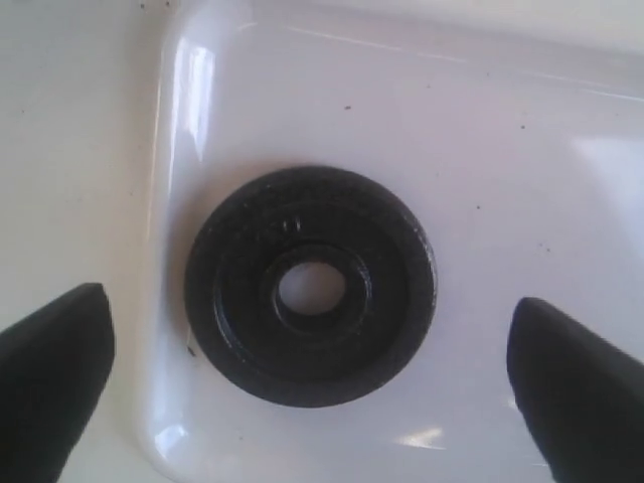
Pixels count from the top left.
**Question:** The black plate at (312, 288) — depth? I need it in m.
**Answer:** 0.187 m

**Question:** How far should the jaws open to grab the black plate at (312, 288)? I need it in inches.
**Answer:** 3.6 in

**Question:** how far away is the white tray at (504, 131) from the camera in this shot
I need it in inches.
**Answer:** 7.2 in

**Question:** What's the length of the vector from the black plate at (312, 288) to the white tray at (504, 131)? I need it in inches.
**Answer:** 3.6 in

